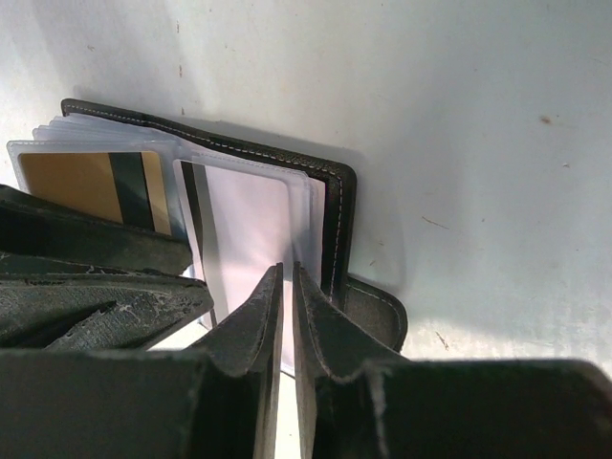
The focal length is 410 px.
[INFO] the spot at 529,255 depth estimate: 10.9cm
[INFO] viewer distance to the card holder at 340,206: 13.0cm
[INFO] the spot at 293,80 depth: 12.7cm
[INFO] sensor-to-spot at 347,298 distance: 14.8cm
[INFO] 3D dist the spot at 529,255 to the card holder at 340,206: 5.4cm
